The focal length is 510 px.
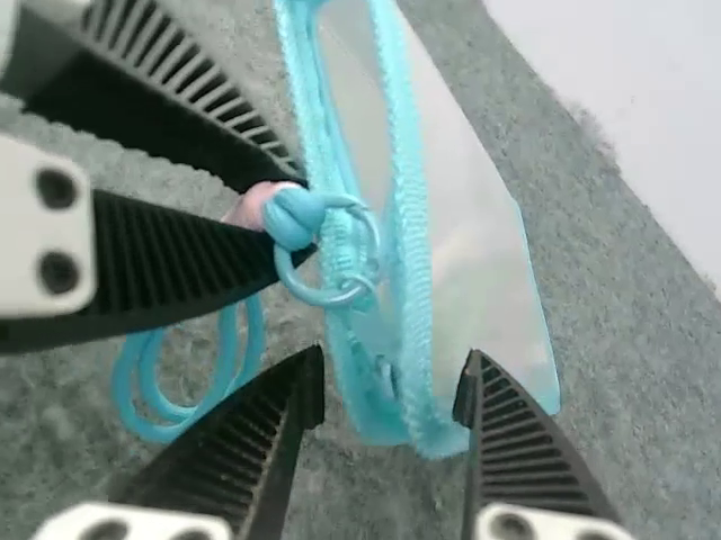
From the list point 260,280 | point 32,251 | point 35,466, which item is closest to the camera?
point 32,251

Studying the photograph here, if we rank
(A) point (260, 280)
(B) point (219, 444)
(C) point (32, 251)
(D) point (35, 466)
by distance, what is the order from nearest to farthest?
(C) point (32, 251), (B) point (219, 444), (A) point (260, 280), (D) point (35, 466)

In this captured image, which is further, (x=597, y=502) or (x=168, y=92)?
(x=168, y=92)

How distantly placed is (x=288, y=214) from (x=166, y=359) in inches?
4.30

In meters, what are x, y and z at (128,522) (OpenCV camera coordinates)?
(-0.033, 0.034, 0.070)

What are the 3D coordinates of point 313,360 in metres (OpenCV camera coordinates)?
(-0.014, 0.022, 0.124)

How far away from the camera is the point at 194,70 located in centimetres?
11.1

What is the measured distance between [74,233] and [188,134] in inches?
1.78

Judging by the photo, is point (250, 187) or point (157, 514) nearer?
point (157, 514)

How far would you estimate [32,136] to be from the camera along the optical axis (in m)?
0.223

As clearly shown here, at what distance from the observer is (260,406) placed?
0.104 m

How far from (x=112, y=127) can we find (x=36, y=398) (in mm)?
125

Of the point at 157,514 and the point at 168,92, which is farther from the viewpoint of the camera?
the point at 168,92

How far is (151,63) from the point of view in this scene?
10.1 centimetres

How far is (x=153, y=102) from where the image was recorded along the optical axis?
4.09 inches

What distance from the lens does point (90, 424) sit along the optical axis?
0.604 ft

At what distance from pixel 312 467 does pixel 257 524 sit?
0.137m

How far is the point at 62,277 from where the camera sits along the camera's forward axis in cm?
7.5

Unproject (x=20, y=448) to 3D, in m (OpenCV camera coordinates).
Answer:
(-0.119, 0.060, 0.172)

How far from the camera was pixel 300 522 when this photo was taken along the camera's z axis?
0.199 meters

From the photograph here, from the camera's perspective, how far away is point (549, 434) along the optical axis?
9.9 centimetres

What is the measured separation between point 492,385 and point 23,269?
0.092 m

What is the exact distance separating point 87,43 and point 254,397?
7.4 centimetres
